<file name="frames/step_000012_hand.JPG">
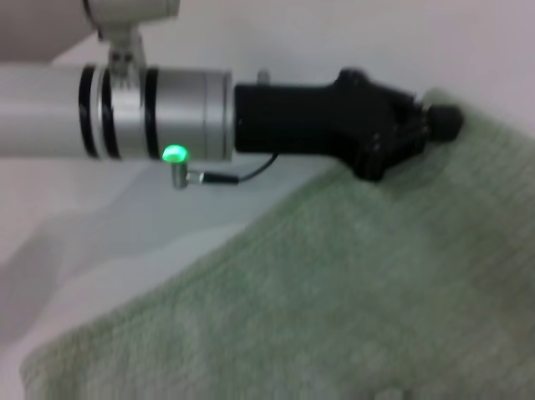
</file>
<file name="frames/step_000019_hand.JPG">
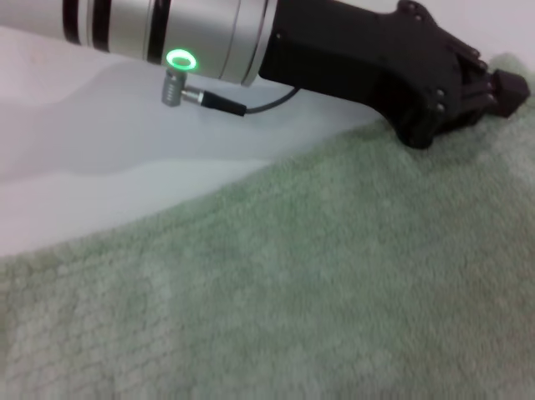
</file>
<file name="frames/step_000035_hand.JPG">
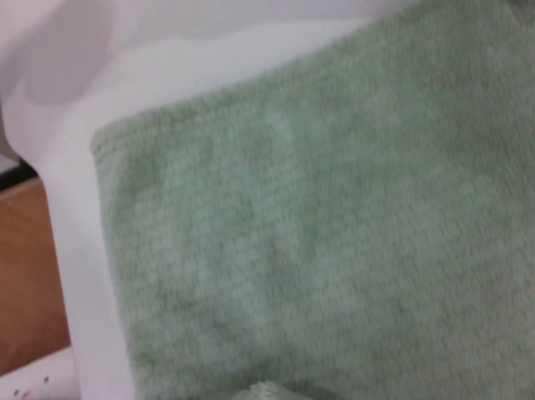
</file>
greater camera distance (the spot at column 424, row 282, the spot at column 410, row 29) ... the spot at column 410, row 29
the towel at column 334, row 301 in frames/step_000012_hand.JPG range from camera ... 30 centimeters
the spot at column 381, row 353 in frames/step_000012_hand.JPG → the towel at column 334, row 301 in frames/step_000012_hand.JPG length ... 4 centimeters
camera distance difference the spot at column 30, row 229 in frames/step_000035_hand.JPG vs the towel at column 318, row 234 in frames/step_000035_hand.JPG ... 92 centimeters
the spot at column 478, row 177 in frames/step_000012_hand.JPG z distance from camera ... 31 centimeters
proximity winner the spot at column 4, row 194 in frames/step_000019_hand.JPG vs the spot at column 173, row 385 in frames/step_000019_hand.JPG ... the spot at column 173, row 385 in frames/step_000019_hand.JPG
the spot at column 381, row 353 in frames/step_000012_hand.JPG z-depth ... 27 centimeters
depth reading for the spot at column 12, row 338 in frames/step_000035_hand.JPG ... 113 centimeters
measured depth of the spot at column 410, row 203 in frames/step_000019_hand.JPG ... 26 centimeters
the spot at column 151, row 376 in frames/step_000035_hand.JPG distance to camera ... 27 centimeters
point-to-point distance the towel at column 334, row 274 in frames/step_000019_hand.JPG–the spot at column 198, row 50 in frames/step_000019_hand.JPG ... 12 centimeters
